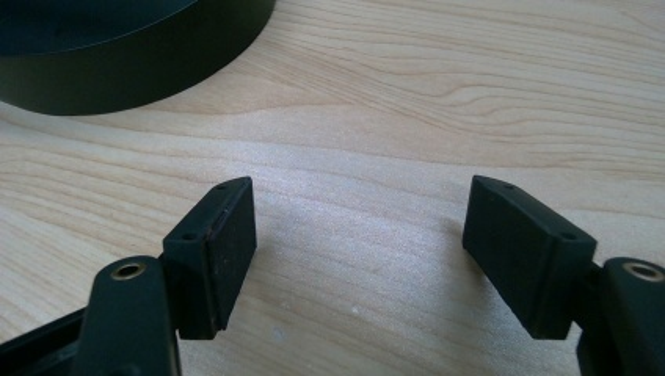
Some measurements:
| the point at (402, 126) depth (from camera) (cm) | 12.7 |
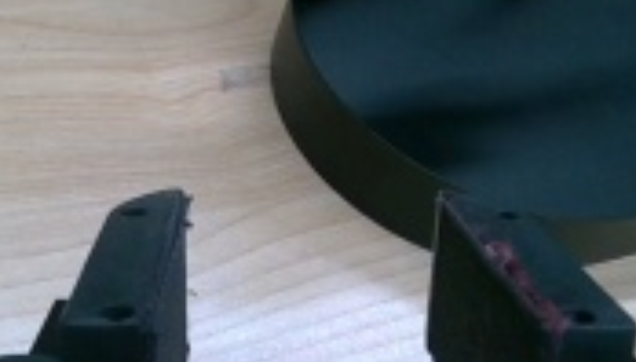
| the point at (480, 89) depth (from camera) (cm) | 30.9 |
